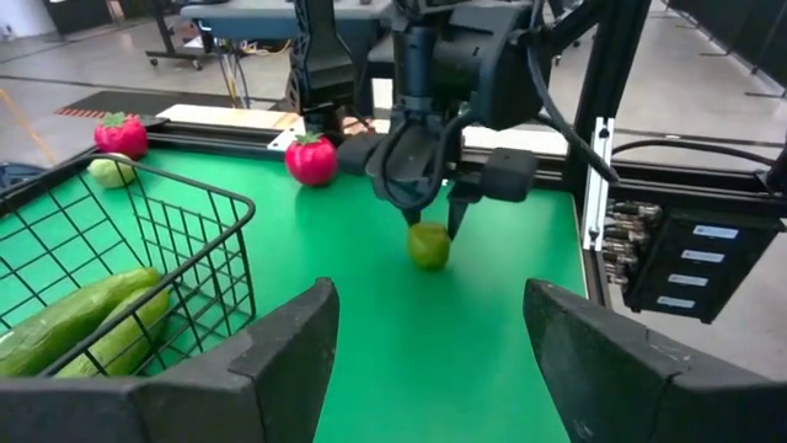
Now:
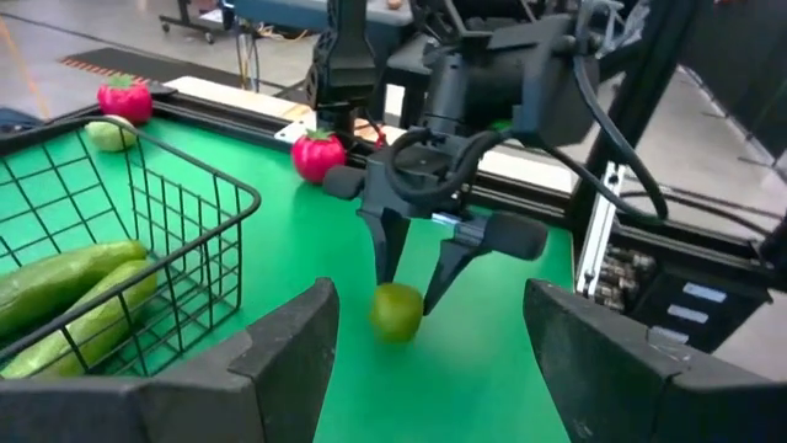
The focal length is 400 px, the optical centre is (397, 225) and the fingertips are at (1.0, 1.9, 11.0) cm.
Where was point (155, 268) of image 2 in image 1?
[163, 286]
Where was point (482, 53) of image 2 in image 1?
[445, 27]
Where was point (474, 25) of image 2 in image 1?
[436, 0]
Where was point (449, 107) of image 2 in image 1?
[420, 84]
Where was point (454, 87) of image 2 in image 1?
[421, 64]
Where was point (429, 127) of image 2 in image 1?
[408, 107]
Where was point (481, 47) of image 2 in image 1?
[444, 21]
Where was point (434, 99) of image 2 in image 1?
[406, 77]
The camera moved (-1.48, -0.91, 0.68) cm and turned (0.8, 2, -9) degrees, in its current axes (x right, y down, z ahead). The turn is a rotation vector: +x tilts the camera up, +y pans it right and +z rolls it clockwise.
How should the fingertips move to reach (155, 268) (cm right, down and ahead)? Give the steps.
In image 1: (163, 286)
Lens distortion: small
With the camera's turn undone = (163, 286) rotated by (-0.8, -2, 9) degrees = (136, 254)
Shift in x = 136 - 155 = -19 px
Pixels from centre = 136 - 397 = -261 px
Depth = (focal length * move right - pixels from centre * move ahead) / shift = (400 * (-1.48) - (-261) * 0.68) / (-19) = (-592 - (-177.48)) / (-19) = -414.52 / (-19) = 21.8 cm
Right of the camera = (x - centre x) * depth / focal length = (155 - 397) * 21.8 / 400 = -13.2 cm
Down from the camera = (y - centre y) * depth / focal length = (268 - 225) * 21.8 / 400 = 2.3 cm
From the fingertips = (right, down, depth) - fingertips = (-13.2, 2.3, 21.8) - (1.0, 1.9, 11.0) = (-14.2, 0.4, 10.8) cm
Between the fingers? no
